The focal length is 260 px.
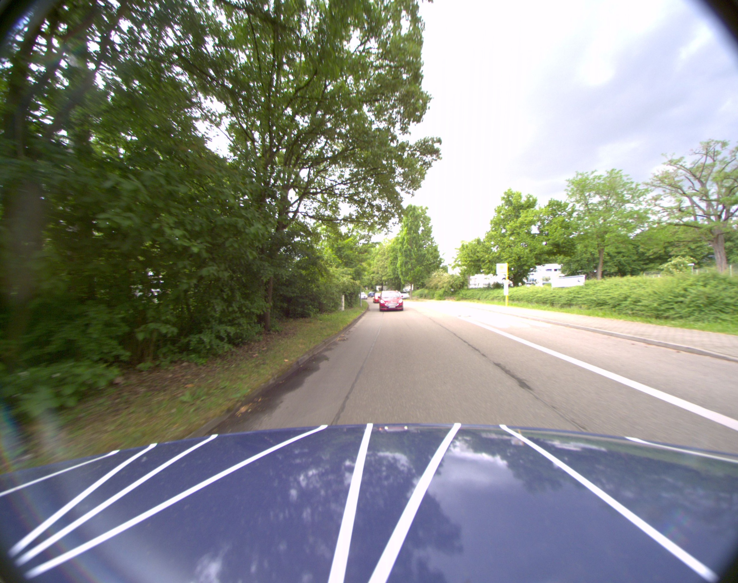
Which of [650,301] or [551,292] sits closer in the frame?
[650,301]

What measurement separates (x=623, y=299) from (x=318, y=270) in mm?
13728

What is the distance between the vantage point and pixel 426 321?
1373 centimetres

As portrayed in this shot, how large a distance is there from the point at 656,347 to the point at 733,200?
17.6 m

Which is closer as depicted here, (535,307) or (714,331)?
(714,331)

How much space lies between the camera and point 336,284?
48.5ft

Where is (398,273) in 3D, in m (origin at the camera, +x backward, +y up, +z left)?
(-47.55, 3.84, -5.06)

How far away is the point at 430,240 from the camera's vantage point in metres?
51.4

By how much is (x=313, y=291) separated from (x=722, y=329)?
14241 millimetres

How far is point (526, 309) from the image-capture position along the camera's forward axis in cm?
1746

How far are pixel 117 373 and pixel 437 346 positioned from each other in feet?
23.2

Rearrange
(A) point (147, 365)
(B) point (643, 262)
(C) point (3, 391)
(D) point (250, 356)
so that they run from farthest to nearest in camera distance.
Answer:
(B) point (643, 262) → (D) point (250, 356) → (A) point (147, 365) → (C) point (3, 391)

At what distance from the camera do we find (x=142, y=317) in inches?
150

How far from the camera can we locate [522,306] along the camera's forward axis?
18761 mm

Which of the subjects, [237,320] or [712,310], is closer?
[237,320]

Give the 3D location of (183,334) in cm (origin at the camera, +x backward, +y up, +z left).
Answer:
(-525, -80, 378)

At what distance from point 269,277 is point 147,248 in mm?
2350

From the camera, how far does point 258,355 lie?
5.95 m

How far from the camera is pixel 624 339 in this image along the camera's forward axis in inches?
295

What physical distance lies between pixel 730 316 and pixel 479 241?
2215 centimetres

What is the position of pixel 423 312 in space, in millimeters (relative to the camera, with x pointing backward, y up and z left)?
(-19215, -1317, -3925)

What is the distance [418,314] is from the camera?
1752 cm

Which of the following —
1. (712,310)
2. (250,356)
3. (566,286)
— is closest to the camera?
(250,356)
